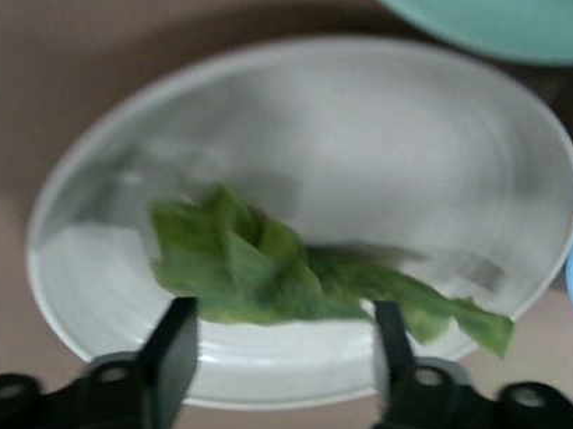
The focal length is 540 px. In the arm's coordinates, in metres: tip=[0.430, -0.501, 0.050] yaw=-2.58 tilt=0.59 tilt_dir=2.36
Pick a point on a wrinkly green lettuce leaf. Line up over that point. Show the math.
Wrinkly green lettuce leaf: pixel (228, 255)
Where the gripper would land: (278, 296)
Offset right in the image ≈ -0.014 m
Offset up in the image ≈ 0.021 m
Image right, in the arm's axes = (cos(yaw), sin(yaw)) = (cos(-2.58), sin(-2.58)) = (-0.846, -0.533)
Image up, in the arm's axes = (-sin(yaw), cos(yaw)) = (0.533, -0.846)
Move = offset right × image right + offset up × image up = -0.014 × (-0.846, -0.533) + 0.021 × (0.533, -0.846) = (0.023, -0.010) m
Goal = tip + move = (0.430, -0.501) + (0.023, -0.010) = (0.453, -0.511) m
Distance to move = √(0.023² + (-0.010)²) = 0.025 m
Lined up before the move (within 0.02 m)? 0.025 ≥ 0.02, so no
